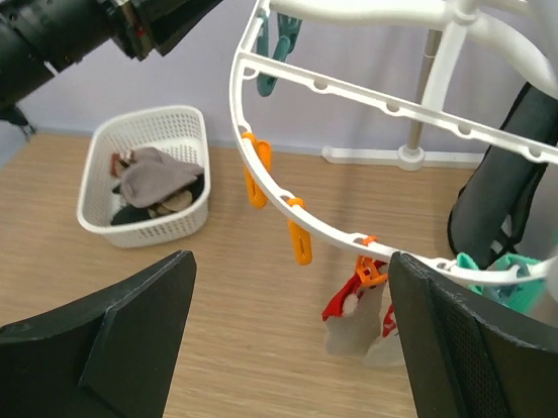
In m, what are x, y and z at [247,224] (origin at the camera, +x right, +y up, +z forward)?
(-0.061, -0.030, 0.770)

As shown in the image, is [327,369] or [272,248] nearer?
[327,369]

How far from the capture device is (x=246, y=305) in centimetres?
65.4

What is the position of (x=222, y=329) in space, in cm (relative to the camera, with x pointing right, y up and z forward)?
(-8.9, -19.1, 63.0)

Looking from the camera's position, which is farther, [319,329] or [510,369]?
[319,329]

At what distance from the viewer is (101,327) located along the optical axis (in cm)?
8.1

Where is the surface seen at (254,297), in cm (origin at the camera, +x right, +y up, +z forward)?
(-4.1, -14.7, 66.1)

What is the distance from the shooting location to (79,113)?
102.1 cm

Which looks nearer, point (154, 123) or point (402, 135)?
point (402, 135)

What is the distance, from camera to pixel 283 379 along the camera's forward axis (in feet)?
1.86

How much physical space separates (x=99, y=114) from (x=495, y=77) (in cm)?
89.7

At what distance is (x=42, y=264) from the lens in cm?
75.6

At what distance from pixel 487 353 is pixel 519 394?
11 millimetres

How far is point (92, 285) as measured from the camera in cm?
71.2

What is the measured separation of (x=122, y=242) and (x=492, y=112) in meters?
0.74

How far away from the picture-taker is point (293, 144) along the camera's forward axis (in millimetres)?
921

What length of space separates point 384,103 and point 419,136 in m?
0.49

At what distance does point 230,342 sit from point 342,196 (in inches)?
14.02

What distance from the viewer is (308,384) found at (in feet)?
1.84

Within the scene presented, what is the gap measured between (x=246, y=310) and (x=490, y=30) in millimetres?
509

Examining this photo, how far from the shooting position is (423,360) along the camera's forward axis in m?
0.11

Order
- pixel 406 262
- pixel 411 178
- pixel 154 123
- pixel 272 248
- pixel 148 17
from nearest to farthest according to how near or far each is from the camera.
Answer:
1. pixel 406 262
2. pixel 148 17
3. pixel 272 248
4. pixel 411 178
5. pixel 154 123

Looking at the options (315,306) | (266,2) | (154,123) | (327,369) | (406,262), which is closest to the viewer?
(406,262)
